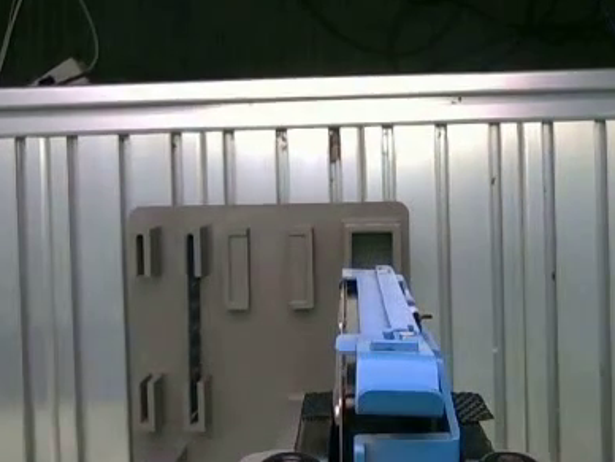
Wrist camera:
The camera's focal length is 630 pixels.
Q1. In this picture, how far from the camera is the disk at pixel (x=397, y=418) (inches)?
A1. 5.1 inches.

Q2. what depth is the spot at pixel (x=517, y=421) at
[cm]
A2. 47.4 centimetres.

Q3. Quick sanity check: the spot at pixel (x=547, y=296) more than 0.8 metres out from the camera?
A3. No.

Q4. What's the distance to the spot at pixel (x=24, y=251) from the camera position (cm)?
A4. 49.4 centimetres.

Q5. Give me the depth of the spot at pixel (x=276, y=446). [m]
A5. 0.480 metres.

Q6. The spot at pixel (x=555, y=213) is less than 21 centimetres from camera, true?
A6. No.

